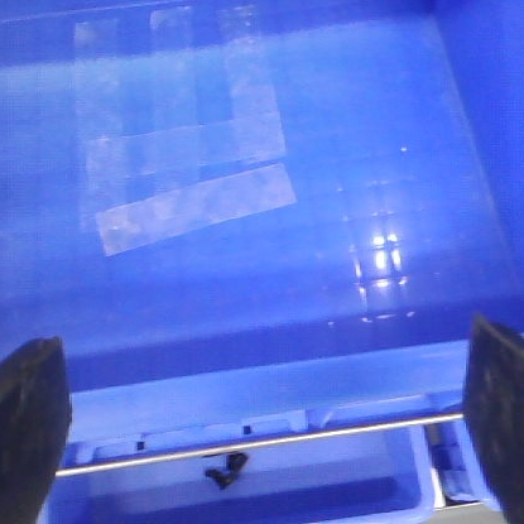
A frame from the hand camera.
Input: how far ahead of the gripper tips is the deep blue ribbed plastic crate @ (241, 157) along its axis
(1) 38.3 centimeters
(2) 19.4 centimeters
(3) 27.2 centimeters
(4) 53.8 centimeters
Output: (3)
Input: So if I just push forward from here, do I pass within 2 centimeters of the deep blue ribbed plastic crate @ (241, 157)?
(1) No
(2) Yes
Output: (1)
